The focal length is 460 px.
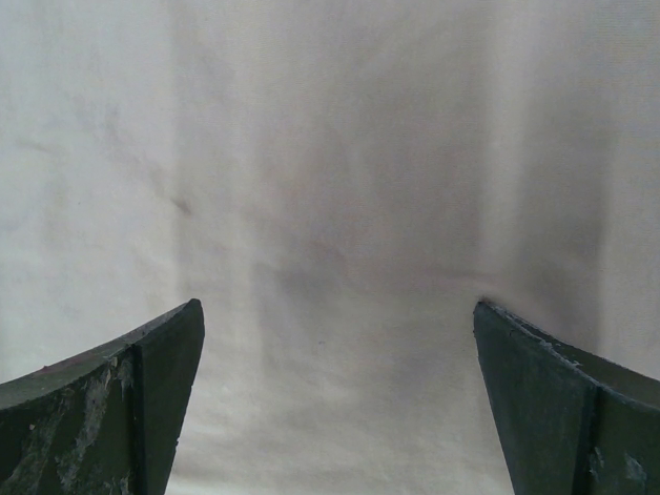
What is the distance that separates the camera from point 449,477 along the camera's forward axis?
0.16 metres

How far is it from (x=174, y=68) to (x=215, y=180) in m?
0.05

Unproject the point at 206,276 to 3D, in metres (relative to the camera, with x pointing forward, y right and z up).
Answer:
(0.186, -0.050, -0.012)

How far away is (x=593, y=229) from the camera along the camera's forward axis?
5.21 inches

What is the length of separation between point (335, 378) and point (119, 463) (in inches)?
3.42

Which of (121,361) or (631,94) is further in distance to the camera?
(631,94)

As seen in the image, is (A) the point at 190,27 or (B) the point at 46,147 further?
(B) the point at 46,147

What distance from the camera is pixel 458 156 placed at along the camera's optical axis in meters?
0.14

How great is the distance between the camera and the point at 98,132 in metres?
0.20

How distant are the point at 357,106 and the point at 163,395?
0.11 metres

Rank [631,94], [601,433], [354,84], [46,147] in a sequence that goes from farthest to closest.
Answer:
[46,147], [354,84], [631,94], [601,433]

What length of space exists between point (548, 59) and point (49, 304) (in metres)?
0.23

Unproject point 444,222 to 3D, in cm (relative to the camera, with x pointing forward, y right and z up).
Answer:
(14.9, 3.8, 0.8)

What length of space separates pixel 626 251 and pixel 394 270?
7.1cm

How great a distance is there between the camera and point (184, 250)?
0.19 meters

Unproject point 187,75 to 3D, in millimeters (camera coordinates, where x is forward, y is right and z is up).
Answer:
(179, -55, 67)

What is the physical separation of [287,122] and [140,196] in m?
0.07

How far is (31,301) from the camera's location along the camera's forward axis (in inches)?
8.87

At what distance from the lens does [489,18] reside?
0.451ft

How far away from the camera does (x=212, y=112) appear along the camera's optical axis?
0.580 feet

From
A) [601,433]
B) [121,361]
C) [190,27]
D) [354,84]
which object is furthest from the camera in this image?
[190,27]

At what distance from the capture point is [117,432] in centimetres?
9.4
